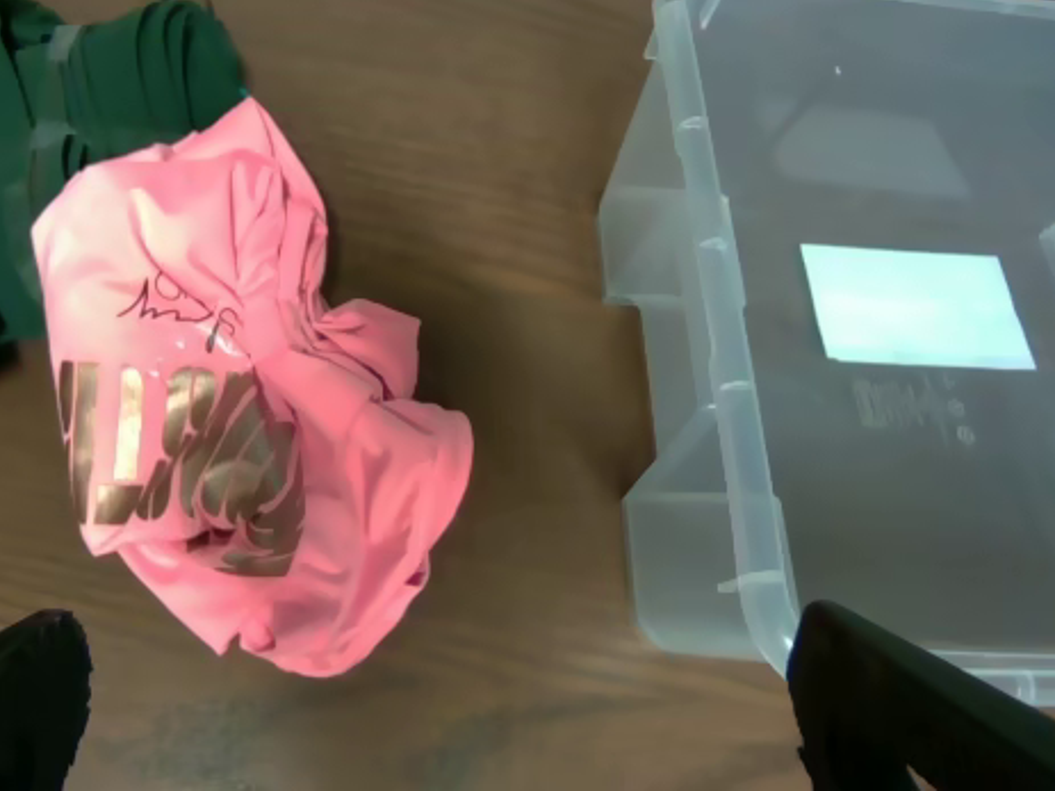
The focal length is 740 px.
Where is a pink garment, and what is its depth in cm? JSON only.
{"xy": [270, 475], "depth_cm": 26.2}
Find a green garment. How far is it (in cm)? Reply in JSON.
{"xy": [71, 94], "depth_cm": 34.6}
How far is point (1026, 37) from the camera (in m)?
0.304
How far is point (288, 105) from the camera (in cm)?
40.9
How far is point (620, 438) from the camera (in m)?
0.358
